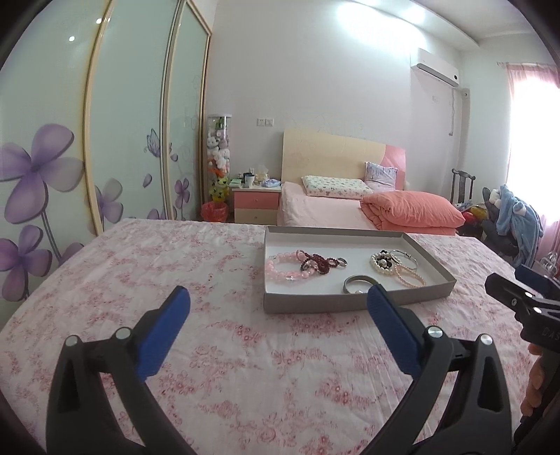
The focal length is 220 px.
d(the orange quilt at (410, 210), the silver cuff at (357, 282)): 111.2 cm
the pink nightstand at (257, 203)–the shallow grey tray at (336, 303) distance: 186.5 cm
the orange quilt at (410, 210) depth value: 117.2 cm
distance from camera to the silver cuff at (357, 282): 32.8 cm
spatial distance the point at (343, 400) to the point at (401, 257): 34.1 cm
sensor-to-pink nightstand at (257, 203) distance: 207.0 cm
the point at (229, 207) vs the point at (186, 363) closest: the point at (186, 363)
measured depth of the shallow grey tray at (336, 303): 25.8 cm
